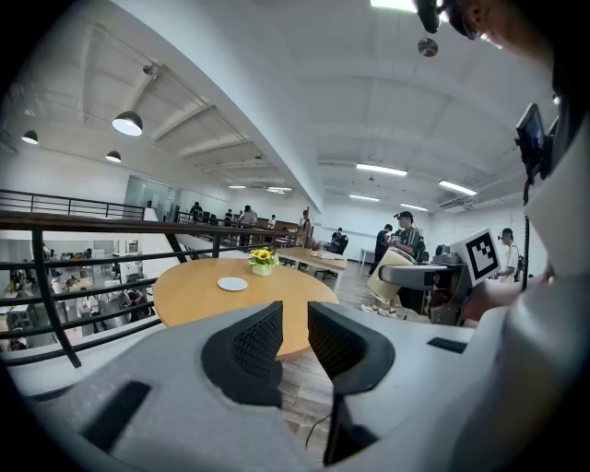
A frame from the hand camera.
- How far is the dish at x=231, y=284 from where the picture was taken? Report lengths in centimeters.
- Somewhere near 66.4 centimeters.
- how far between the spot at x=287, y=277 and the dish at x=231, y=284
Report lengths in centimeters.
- Around 42.0 centimeters.
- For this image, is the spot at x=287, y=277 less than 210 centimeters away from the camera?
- Yes.
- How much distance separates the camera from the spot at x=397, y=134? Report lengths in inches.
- 91.8 inches or so.
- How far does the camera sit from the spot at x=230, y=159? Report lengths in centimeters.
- The spot at x=230, y=159 sits about 505.3 centimeters away.
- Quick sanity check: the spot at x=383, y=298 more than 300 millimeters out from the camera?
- No.
